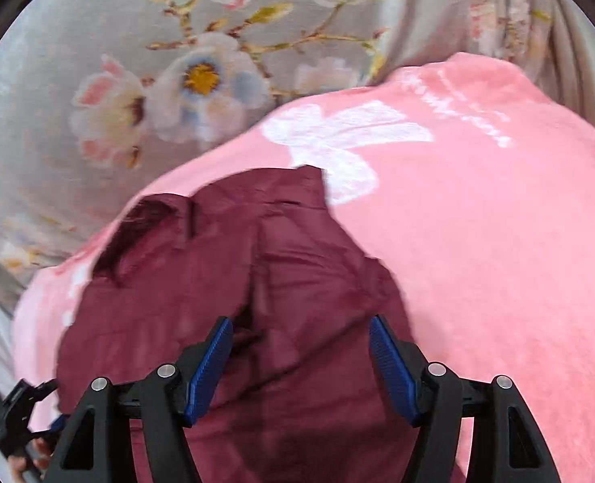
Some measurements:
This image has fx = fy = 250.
camera-to-surface at (x=257, y=181) distance: 28 centimetres
camera depth of the surface at (x=311, y=395): 13 centimetres
more distant: the surface at (x=182, y=314) or the surface at (x=350, y=336): The surface at (x=182, y=314)
measured depth of the surface at (x=177, y=293): 22 centimetres
point-to-point distance the surface at (x=449, y=262)–the surface at (x=350, y=336): 10 centimetres
the surface at (x=333, y=447) distance from viewpoint: 10 centimetres
the surface at (x=449, y=262) observed depth: 16 centimetres
distance between the surface at (x=333, y=447) and the surface at (x=311, y=395): 4 centimetres
